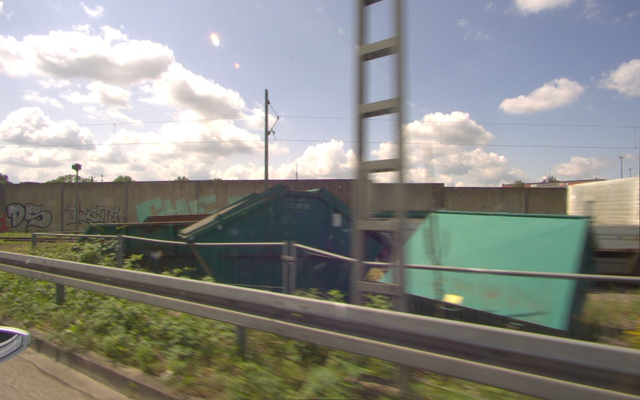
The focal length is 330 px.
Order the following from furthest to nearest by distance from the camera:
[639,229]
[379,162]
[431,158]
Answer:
[639,229] > [431,158] > [379,162]

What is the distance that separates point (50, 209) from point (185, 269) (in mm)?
28342

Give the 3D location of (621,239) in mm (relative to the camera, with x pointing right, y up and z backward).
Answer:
(6810, -731, -7413)

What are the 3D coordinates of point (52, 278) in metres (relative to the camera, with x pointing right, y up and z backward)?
(-3.52, -0.91, -4.30)

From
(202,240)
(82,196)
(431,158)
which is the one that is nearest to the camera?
(431,158)

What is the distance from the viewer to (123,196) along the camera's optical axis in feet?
84.3

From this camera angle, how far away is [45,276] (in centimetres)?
441

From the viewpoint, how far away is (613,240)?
7408 millimetres

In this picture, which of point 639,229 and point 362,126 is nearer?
point 362,126

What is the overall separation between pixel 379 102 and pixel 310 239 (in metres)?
3.42

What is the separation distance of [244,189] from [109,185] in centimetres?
1132

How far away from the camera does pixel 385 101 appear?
2.18m

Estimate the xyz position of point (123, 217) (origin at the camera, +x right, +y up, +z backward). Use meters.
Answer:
(-15.44, -0.83, -25.67)

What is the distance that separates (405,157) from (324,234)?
11.4ft

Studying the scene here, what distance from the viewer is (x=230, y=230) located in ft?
15.8

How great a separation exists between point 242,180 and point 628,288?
21.2 m

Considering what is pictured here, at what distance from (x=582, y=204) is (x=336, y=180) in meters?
15.4

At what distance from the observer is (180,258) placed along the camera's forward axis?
6.60m

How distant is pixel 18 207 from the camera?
2779cm

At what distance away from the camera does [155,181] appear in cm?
2510

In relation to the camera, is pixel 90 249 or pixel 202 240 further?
pixel 90 249

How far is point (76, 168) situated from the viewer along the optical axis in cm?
2308

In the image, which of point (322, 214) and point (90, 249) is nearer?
point (322, 214)
